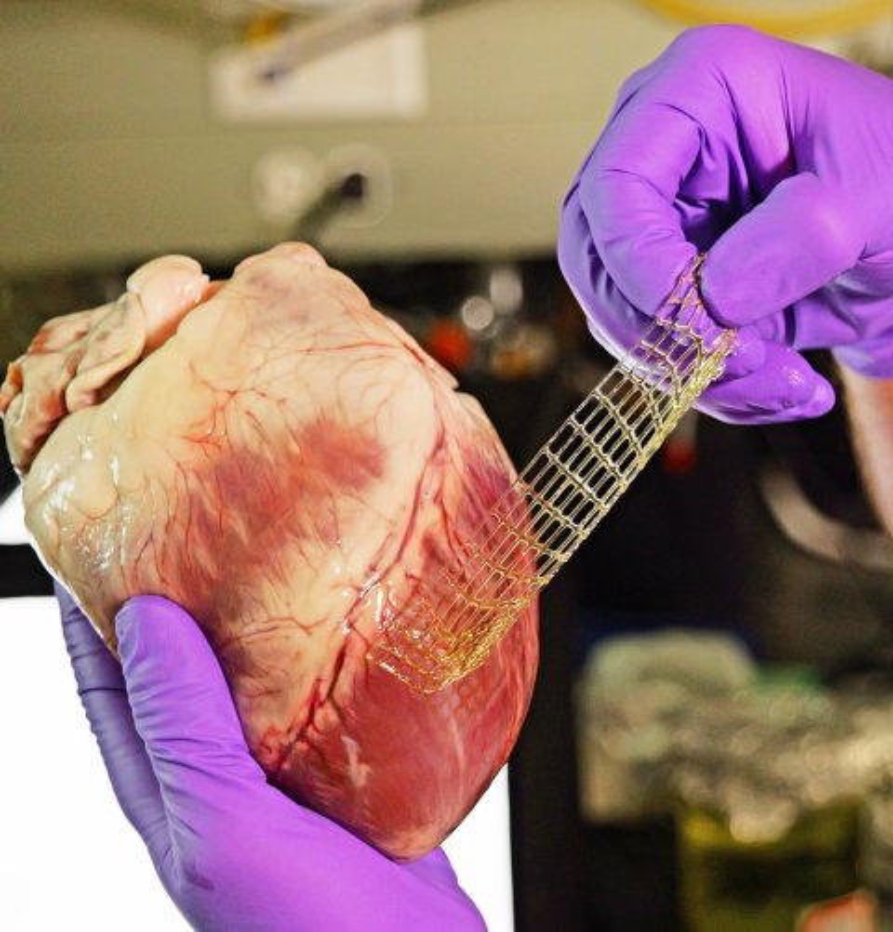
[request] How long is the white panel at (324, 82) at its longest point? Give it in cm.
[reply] approximately 10.6 cm
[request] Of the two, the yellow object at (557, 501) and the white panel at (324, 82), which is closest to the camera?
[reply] the yellow object
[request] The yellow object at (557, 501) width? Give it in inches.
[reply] approximately 0.9 in
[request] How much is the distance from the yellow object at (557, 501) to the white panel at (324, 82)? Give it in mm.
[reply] approximately 506 mm
